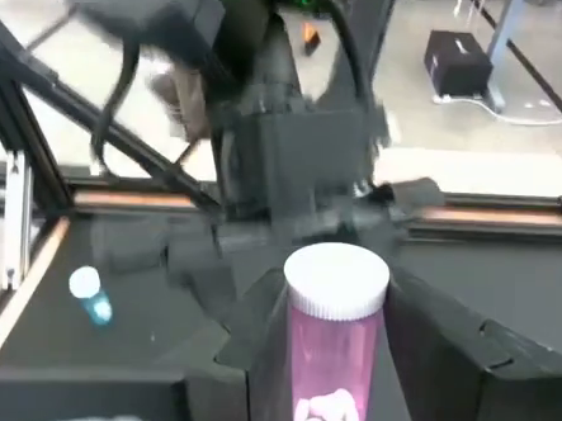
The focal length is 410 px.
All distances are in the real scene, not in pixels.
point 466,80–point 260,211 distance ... 2.61 m
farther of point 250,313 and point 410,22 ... point 410,22
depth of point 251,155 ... 0.19 m
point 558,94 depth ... 2.50 m
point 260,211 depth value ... 0.19 m
